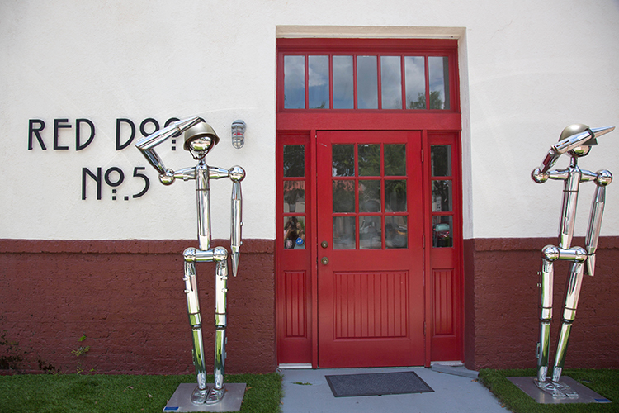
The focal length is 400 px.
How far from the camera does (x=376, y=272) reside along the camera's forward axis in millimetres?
3896

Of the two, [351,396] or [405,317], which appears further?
[405,317]

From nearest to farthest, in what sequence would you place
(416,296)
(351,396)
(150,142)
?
1. (150,142)
2. (351,396)
3. (416,296)

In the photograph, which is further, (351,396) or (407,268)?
(407,268)

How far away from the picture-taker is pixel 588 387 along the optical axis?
329cm

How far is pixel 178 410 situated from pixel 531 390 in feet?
8.92

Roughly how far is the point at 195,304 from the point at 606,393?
3282mm

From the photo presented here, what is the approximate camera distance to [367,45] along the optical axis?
397 cm

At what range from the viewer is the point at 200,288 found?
11.8 ft

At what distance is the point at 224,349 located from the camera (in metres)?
3.00

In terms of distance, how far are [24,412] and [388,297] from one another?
9.99ft

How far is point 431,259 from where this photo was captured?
3.94 m

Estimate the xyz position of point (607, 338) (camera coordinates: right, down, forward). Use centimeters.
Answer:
(275, 122, 372)

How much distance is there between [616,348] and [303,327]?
291 cm

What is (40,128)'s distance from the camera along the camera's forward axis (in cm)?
361

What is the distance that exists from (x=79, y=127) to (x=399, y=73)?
3.07 meters

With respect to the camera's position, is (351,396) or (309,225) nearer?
(351,396)

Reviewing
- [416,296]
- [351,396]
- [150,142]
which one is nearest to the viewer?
[150,142]

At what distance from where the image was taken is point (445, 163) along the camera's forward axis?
4.00 m

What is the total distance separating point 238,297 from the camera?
360 centimetres

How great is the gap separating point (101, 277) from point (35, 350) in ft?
2.84

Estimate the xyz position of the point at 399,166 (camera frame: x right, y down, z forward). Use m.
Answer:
(0.88, -0.39, 3.94)

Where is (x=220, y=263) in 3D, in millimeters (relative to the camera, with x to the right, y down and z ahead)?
(-642, 409, 2908)
